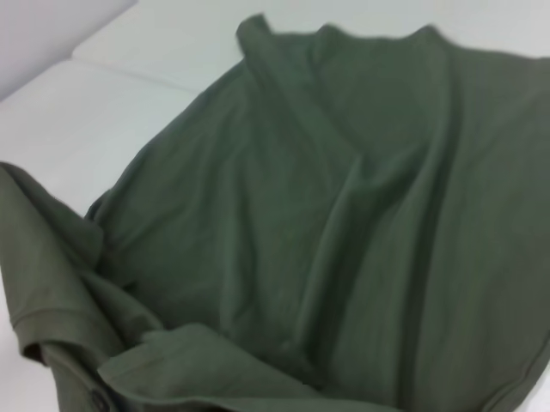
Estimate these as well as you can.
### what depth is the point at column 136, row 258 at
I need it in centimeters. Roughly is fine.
Roughly 48 centimeters.

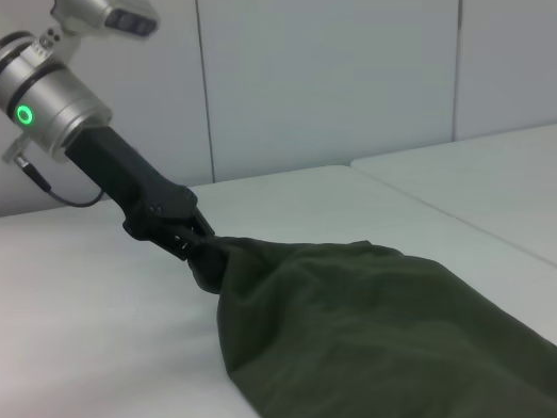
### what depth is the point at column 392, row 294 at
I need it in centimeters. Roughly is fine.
Roughly 50 centimeters.

